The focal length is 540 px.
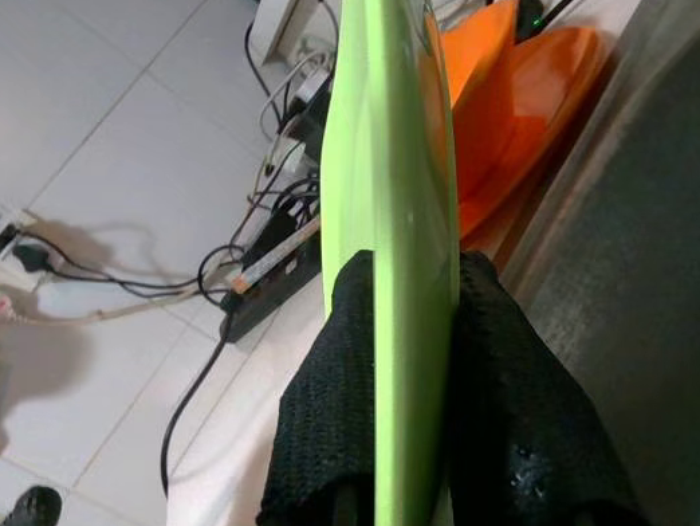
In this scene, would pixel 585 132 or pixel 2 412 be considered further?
pixel 2 412

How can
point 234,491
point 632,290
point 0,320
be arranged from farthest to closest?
point 0,320 → point 234,491 → point 632,290

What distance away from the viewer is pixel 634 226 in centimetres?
23.2

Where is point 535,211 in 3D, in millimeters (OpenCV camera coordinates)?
(89, -25, 252)

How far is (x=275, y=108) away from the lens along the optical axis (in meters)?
0.84

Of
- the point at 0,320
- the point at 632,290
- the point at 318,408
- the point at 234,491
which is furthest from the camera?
the point at 0,320

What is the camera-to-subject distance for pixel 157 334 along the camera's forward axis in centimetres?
83.7

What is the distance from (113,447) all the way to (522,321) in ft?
2.97

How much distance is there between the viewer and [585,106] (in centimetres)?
26.4

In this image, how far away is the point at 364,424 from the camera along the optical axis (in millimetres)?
60

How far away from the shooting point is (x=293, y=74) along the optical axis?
778 mm

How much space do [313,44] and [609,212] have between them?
0.64m

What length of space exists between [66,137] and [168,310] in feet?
0.96

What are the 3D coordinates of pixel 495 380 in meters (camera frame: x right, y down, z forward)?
(0.017, 0.014, 0.062)

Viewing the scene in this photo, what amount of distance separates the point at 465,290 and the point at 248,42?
0.85 m

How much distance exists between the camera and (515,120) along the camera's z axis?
1.039 feet

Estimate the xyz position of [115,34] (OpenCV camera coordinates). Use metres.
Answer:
(-0.351, -0.343, 0.797)

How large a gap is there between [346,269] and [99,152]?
2.686 ft

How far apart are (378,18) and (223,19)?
2.841ft

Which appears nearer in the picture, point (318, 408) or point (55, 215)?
point (318, 408)

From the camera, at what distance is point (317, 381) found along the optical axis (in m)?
0.07

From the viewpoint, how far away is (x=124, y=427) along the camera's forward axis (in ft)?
2.77
